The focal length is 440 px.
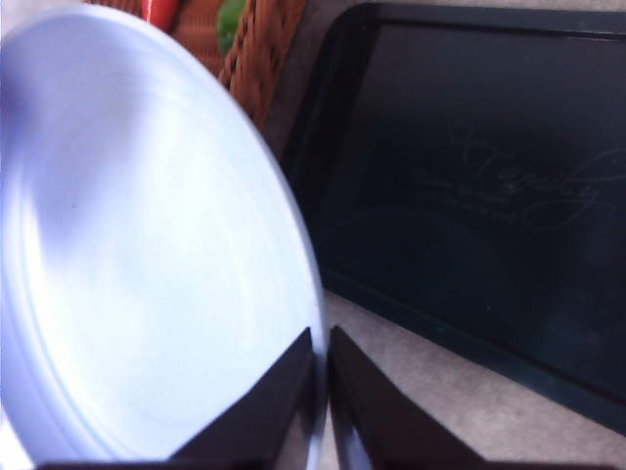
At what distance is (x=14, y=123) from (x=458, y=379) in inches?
8.47

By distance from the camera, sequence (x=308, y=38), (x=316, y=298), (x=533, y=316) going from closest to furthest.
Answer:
(x=316, y=298)
(x=533, y=316)
(x=308, y=38)

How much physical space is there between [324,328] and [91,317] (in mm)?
126

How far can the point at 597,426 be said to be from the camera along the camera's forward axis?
174 millimetres

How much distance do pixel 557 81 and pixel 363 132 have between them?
0.098 metres

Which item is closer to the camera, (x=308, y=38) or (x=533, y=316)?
(x=533, y=316)

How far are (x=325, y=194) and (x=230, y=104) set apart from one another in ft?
0.506

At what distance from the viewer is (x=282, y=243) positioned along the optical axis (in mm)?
124

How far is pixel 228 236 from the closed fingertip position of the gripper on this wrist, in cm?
4.4

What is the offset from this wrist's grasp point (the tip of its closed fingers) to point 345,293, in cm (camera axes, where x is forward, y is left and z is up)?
(11.9, -1.3, -0.3)

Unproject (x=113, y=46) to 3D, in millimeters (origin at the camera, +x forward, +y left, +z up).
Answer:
(132, 62, 56)

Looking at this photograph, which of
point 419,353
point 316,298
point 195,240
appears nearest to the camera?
point 316,298

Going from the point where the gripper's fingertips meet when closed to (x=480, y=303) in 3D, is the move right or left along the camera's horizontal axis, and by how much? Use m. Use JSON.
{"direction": "right", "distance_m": 0.072}

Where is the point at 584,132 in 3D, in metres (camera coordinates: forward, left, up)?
(0.192, -0.114, 0.044)

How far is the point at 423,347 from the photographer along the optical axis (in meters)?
0.217

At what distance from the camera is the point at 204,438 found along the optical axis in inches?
2.75

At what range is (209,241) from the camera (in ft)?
0.469

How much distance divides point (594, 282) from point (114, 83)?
19.4 cm

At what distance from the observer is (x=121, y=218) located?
166 mm

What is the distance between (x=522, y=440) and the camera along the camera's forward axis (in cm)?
18.8

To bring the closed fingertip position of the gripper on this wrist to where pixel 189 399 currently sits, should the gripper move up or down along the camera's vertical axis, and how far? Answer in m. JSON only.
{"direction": "down", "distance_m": 0.028}

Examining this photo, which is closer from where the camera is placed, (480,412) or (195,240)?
(195,240)

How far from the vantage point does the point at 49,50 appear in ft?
0.464

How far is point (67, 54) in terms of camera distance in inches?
5.56

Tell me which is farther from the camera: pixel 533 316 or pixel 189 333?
pixel 533 316

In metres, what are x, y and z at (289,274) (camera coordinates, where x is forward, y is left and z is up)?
(0.125, 0.009, -0.012)

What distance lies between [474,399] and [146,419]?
0.458 ft
